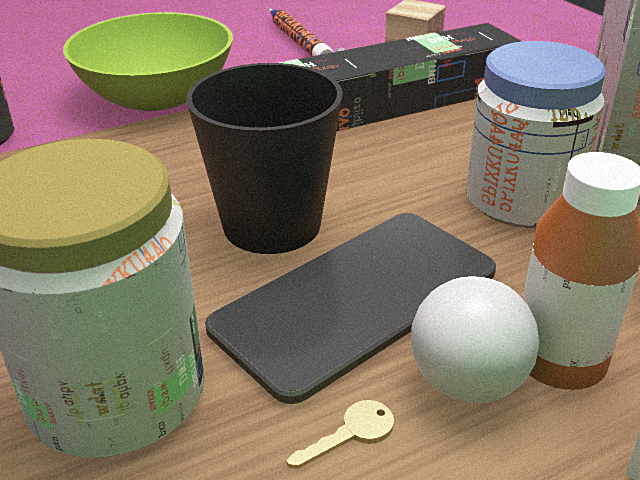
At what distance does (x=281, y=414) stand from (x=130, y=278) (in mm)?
108

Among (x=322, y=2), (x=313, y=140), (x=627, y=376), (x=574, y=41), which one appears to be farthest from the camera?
(x=322, y=2)

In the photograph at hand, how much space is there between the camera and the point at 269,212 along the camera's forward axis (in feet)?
1.38

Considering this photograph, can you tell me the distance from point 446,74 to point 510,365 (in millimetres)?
319

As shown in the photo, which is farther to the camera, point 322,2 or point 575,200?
point 322,2

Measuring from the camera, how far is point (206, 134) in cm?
39.9

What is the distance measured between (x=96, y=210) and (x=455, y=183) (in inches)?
11.39

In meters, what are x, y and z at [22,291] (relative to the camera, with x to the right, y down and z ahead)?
(-0.105, 0.018, 0.268)

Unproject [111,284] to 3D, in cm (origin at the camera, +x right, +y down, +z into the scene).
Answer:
(-7.5, 1.6, 27.2)

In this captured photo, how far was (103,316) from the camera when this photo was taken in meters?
0.28

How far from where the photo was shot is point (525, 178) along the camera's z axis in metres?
0.44

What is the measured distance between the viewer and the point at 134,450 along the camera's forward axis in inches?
12.69

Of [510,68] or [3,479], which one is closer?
[3,479]

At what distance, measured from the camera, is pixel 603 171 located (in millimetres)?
312

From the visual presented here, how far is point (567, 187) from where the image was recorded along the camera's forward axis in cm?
31.5

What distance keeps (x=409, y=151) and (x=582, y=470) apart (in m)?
0.28

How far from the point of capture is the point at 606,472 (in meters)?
0.32

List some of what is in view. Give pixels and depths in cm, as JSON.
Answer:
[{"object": "cup", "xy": [267, 162], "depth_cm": 39.6}, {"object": "jar", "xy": [531, 127], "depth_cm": 41.9}]
